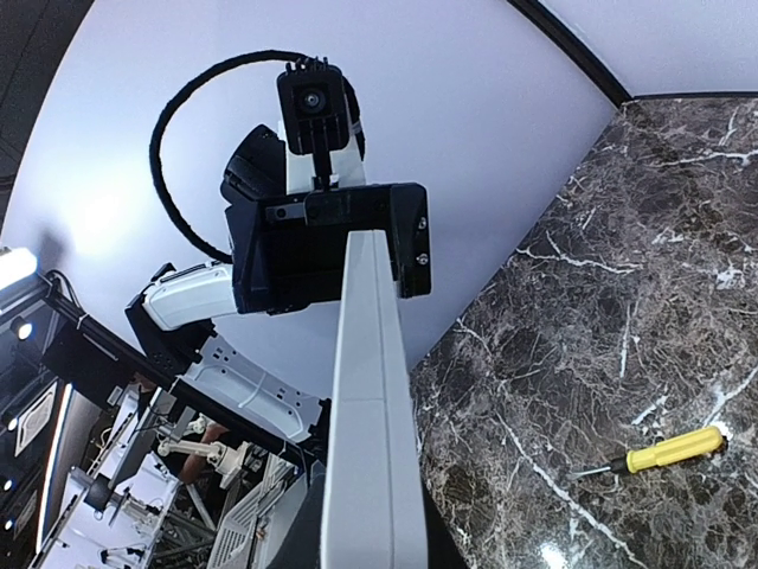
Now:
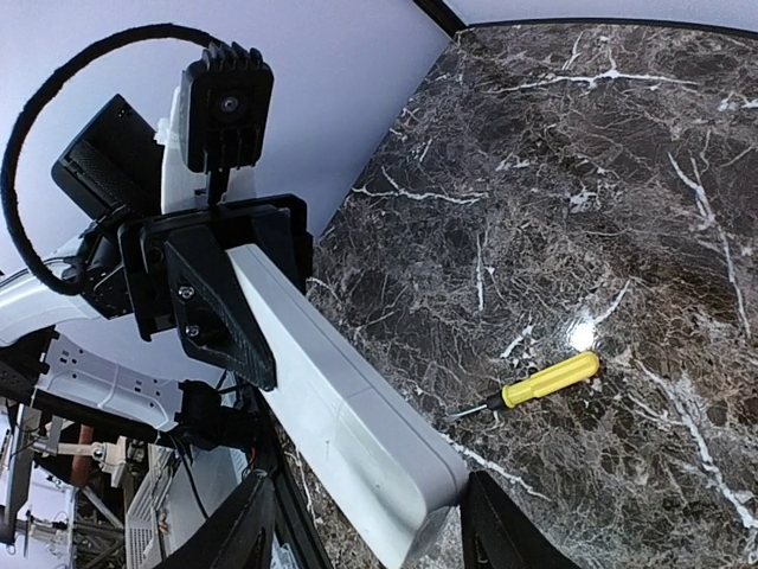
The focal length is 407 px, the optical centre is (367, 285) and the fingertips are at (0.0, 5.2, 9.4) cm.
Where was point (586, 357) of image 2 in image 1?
[710, 431]
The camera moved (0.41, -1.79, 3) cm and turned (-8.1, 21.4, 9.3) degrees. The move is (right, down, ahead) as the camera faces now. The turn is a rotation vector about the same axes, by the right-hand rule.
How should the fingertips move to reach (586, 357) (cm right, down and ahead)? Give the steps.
Match in image 1: (710, 431)
Lens distortion: too large to triangulate
Depth by eye ~ 26.6 cm
Right of the camera ~ 16.1 cm
Down from the camera ~ 5.3 cm
Offset = (right, down, depth) - fingertips = (16.1, 5.3, 26.6) - (0.0, 5.2, 9.4) = (16.1, 0.1, 17.2) cm
Is that point where the fingertips would close? no
